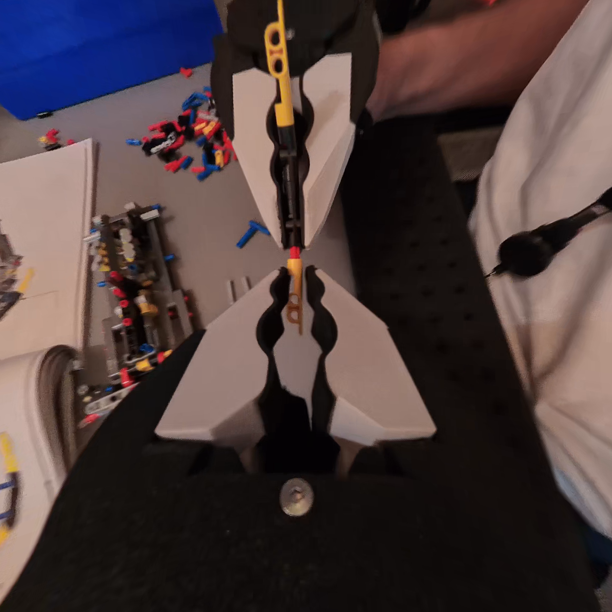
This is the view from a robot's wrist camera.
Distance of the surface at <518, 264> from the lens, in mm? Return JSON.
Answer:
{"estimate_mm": 203}
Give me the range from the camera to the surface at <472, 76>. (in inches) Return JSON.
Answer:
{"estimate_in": 9.3}
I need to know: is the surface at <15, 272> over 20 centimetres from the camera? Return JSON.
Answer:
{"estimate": true}
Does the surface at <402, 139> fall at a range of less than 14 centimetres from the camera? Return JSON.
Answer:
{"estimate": false}
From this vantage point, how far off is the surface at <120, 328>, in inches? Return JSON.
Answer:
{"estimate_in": 9.2}
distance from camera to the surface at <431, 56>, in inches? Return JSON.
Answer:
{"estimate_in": 8.9}
